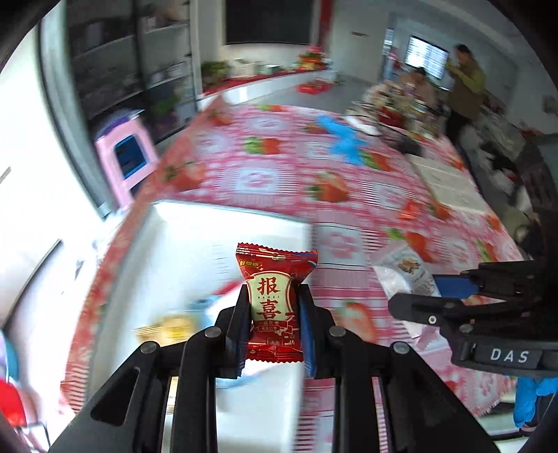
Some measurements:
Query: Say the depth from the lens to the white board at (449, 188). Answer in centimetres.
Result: 37.3 cm
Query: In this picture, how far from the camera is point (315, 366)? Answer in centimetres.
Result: 6.8 cm
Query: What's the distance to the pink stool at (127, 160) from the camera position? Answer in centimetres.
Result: 86.4 cm
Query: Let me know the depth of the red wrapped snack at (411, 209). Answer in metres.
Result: 0.330 m
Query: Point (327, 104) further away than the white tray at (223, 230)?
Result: yes
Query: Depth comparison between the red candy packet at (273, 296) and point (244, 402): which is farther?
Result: point (244, 402)
